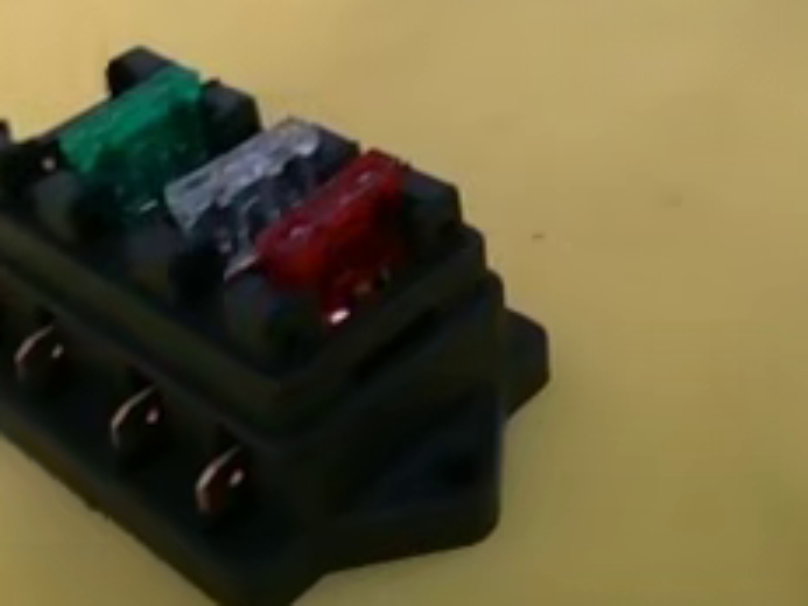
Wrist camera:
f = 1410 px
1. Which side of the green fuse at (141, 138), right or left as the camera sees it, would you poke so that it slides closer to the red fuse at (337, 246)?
Left
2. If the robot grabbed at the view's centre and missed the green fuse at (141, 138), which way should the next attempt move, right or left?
Left
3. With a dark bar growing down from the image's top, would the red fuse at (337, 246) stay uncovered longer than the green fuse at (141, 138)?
Yes
